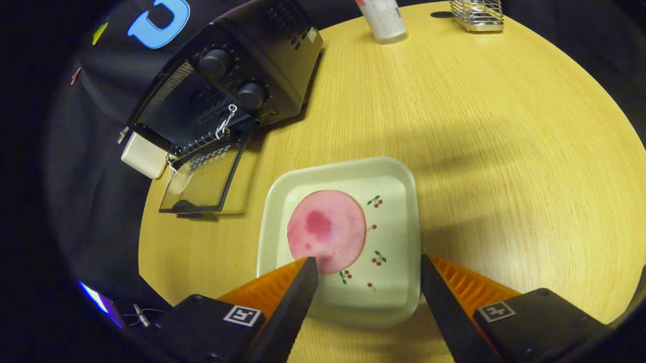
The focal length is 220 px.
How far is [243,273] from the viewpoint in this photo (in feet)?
0.778

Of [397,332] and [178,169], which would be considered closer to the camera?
[397,332]

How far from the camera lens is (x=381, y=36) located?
280 millimetres

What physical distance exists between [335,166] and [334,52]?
309 millimetres

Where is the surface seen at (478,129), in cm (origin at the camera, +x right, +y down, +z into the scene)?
(14.2, -5.6, 16.3)

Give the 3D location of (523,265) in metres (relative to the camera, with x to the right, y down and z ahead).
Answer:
(0.141, 0.075, 0.100)

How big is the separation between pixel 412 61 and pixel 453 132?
0.156 meters

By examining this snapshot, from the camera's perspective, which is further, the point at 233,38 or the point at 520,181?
the point at 233,38

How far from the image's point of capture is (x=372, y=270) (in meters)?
0.161

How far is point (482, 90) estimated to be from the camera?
0.173 meters

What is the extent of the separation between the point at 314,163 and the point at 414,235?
0.142m

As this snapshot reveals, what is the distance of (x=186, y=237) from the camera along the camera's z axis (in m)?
0.347

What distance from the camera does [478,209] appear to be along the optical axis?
13.9cm

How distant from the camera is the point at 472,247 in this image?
130 millimetres

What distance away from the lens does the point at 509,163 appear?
0.445 feet

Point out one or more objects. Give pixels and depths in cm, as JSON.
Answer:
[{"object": "plate", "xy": [393, 193], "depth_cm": 18.0}]

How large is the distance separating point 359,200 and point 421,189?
0.182 feet

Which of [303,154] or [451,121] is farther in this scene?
[303,154]
